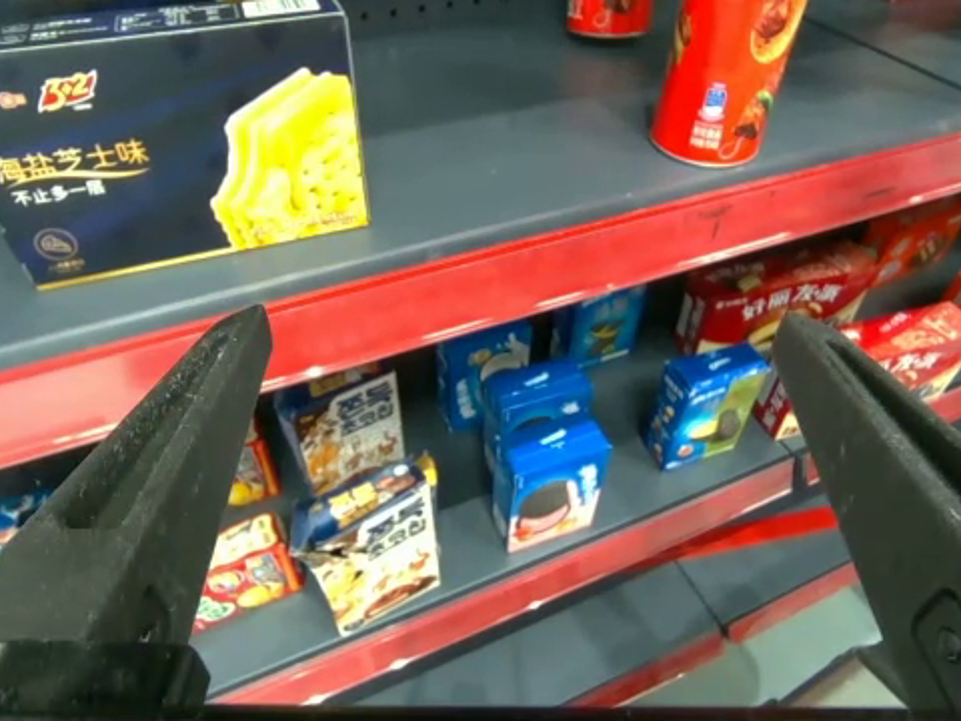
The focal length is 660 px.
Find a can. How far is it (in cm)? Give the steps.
Position in the image: (735, 33)
Endpoints: (671, 57), (776, 91)
Apparent span = √((776 − 671)² + (91 − 57)²) = 110 px
Actual span ≈ 6.0 cm
Distance = focal length × actual span / apparent span = 660 × 6.0 / 110 = 36.0 cm
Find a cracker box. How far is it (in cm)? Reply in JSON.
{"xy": [147, 127], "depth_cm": 26.3}
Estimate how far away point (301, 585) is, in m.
0.62
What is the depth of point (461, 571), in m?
0.64
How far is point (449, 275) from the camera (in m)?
0.32
